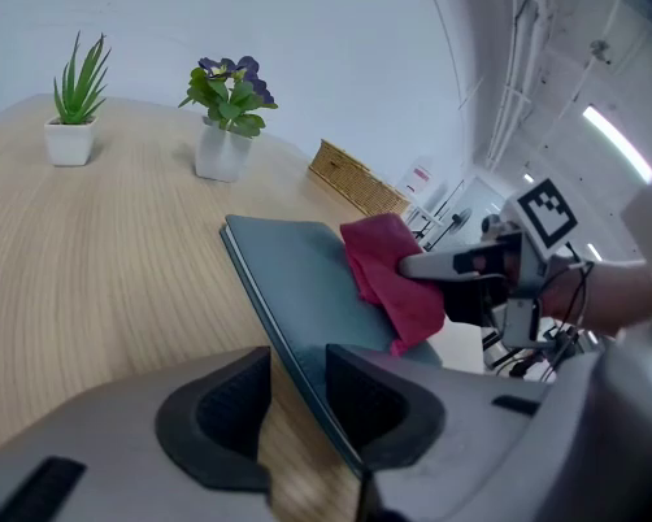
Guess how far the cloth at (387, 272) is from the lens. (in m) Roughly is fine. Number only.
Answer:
0.21
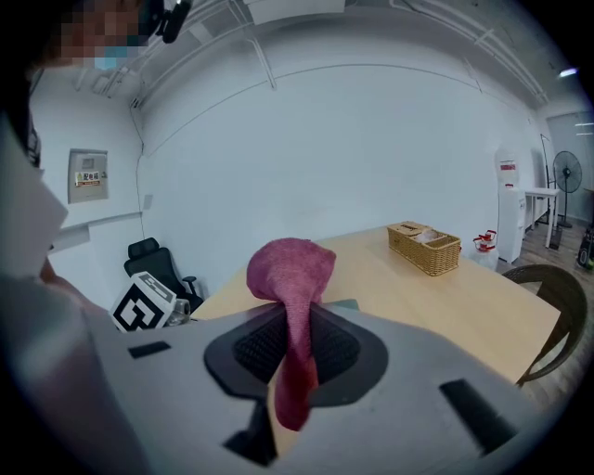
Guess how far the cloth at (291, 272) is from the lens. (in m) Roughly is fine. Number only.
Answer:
0.11
